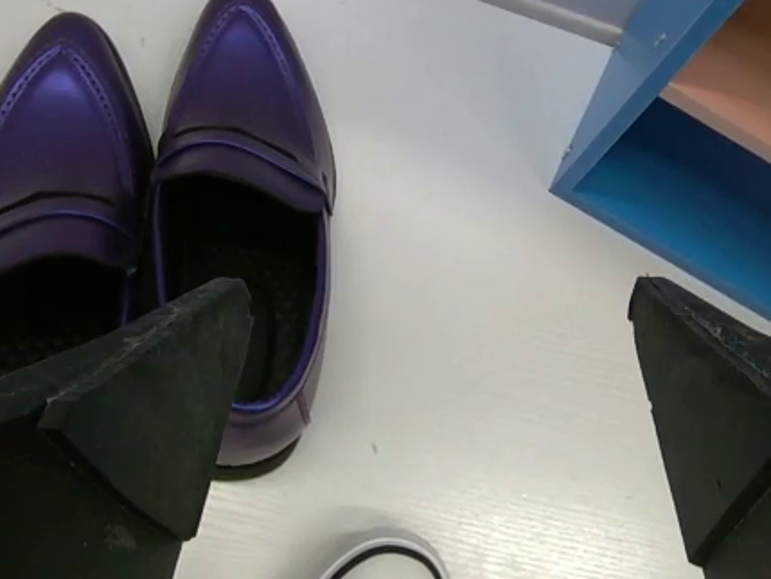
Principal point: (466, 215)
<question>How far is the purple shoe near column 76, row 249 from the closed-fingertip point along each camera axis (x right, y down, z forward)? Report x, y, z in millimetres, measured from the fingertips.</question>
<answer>-161, -2, 149</answer>
